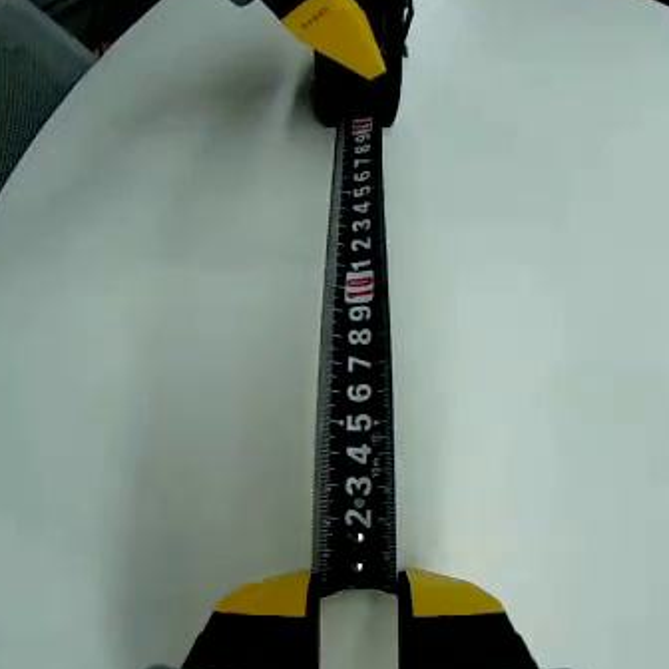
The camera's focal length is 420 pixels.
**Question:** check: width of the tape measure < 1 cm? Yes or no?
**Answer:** No

